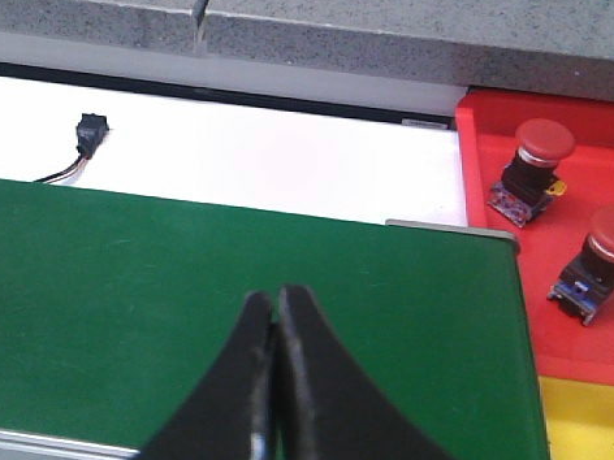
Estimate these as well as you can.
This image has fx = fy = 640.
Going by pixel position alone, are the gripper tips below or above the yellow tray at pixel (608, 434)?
above
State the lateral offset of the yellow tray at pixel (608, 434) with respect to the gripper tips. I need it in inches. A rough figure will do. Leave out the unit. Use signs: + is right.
+7
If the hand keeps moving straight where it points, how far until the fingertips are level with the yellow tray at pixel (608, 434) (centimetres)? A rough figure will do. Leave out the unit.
19
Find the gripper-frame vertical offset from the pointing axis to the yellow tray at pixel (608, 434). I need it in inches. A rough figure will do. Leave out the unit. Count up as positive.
-8
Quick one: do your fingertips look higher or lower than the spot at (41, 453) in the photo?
higher
